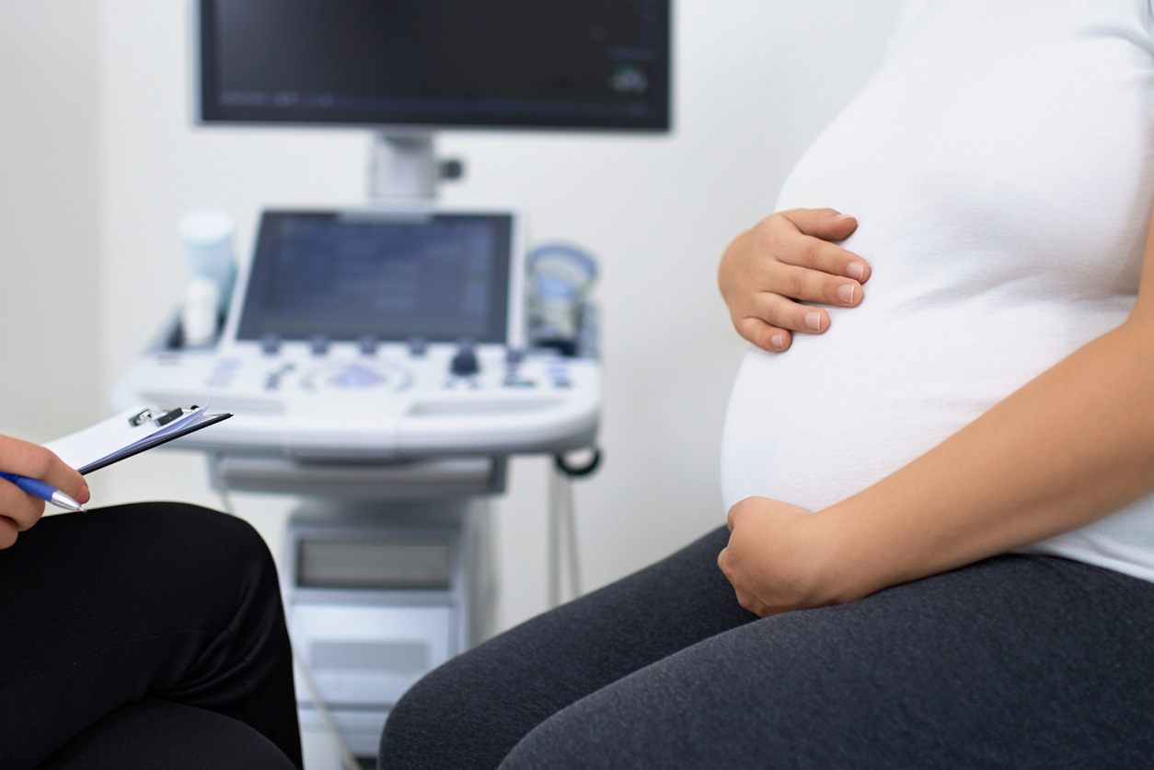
Operator: If I drew a straight line from the ultrasound machine monitor seen at (381, 278) to the metal clipboard clip seen at (160, 415), how long would it be, in feet? Answer in JSON.
Robot: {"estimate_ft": 1.9}
Operator: If I drew a straight line from the ultrasound control panel seen at (377, 345) to the clipboard seen at (130, 434), how long would it be, in feet? Answer in JSON.
Robot: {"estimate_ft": 1.7}
Operator: Along whichever side is longest, how long is the ultrasound control panel seen at (377, 345), in feet? Answer in JSON.
Robot: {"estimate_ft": 1.8}
